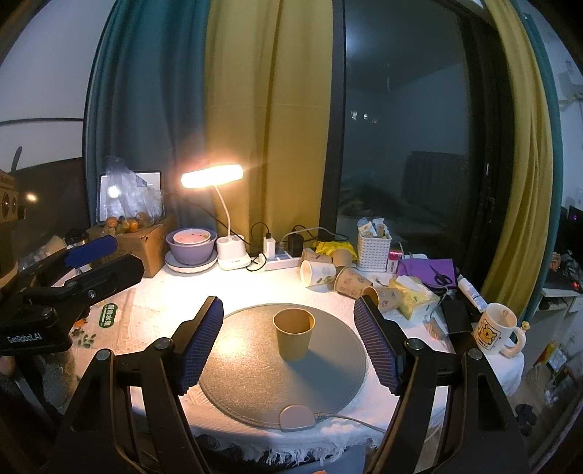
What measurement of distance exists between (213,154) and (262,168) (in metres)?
0.16

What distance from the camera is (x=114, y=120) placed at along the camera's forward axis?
54.2cm

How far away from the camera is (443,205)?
0.92 m

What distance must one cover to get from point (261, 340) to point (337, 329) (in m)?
0.16

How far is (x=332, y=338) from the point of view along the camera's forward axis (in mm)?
423

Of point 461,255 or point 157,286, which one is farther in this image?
point 461,255

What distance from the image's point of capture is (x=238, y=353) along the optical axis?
1.228ft

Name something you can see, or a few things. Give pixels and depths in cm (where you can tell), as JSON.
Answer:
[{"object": "lit desk lamp", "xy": [213, 177], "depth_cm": 52.0}, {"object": "purple bowl", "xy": [190, 248], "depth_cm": 61.3}, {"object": "power strip", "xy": [279, 263], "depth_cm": 70.4}, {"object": "yellow mug", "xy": [496, 328]}, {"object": "mat", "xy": [248, 376], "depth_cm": 32.8}, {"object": "white basket", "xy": [374, 250], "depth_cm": 67.4}]

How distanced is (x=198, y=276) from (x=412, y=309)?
58.6 cm

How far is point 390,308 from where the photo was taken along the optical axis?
476mm

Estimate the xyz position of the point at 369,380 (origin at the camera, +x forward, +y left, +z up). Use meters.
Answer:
(0.319, -0.142, -0.249)

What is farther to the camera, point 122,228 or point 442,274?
point 442,274

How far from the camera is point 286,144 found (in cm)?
62.4

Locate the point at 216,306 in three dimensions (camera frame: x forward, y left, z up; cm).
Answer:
(11.0, 3.7, -3.5)

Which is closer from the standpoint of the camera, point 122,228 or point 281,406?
point 281,406

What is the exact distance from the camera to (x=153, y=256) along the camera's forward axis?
22.81 inches

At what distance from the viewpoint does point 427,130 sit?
0.77m

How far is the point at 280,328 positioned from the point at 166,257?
0.48 metres
